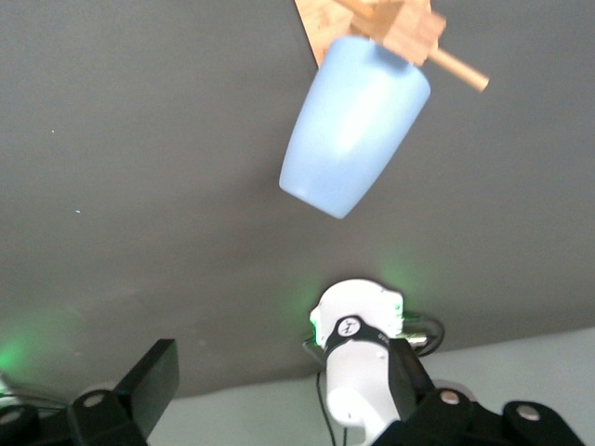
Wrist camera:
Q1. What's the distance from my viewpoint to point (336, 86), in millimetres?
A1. Around 233 mm.

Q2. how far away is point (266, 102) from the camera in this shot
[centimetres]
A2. Around 54.7 cm.

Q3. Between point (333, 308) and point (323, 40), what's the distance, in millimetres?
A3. Around 449 mm.

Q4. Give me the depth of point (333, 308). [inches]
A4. Around 26.4 in.

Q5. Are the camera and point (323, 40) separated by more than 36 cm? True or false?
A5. True.

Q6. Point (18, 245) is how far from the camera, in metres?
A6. Around 0.714 m.

